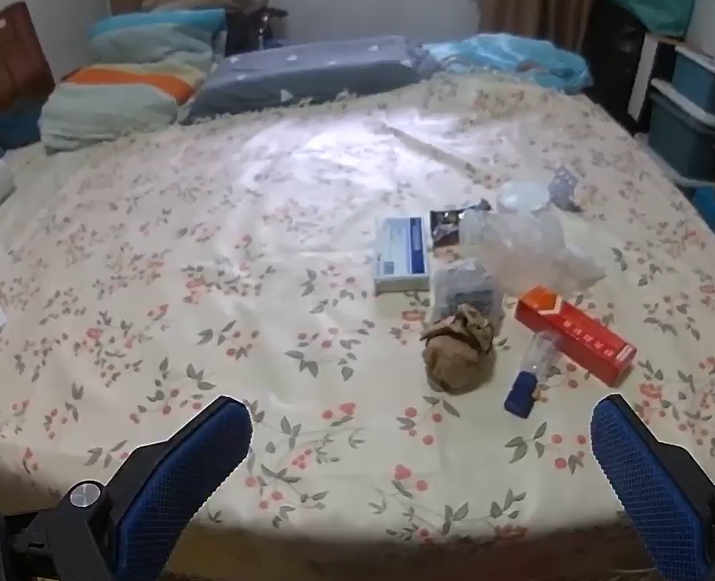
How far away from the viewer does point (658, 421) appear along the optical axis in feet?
1.189

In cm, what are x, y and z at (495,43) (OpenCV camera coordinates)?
(39.1, -73.2, 113.5)

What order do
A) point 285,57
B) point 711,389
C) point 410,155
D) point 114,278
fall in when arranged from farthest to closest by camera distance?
1. point 285,57
2. point 410,155
3. point 114,278
4. point 711,389

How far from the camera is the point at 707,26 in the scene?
3.961ft

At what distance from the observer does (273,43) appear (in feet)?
5.475

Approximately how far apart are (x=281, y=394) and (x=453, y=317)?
18.8 centimetres

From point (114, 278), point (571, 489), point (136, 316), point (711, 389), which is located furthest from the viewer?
point (114, 278)

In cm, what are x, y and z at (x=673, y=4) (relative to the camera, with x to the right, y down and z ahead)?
(133.2, -125.2, 127.3)

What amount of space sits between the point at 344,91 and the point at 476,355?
864 millimetres

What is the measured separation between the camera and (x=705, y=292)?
48.0 cm

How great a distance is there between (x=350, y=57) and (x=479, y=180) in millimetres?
623

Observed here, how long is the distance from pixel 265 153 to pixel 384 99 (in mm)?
341

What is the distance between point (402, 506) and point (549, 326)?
0.797ft

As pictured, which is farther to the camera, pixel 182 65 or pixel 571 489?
pixel 182 65

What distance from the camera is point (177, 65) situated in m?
1.209

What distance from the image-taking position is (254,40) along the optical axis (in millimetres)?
1524

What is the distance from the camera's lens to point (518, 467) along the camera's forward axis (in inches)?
14.00

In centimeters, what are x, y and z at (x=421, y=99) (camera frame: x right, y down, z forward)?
(14.4, -44.9, 97.6)

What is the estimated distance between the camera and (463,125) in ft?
2.930

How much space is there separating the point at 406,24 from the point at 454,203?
1.752 meters

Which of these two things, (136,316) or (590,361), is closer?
(590,361)

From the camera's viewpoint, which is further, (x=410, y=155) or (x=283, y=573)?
(x=410, y=155)

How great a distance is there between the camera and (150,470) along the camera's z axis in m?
0.085
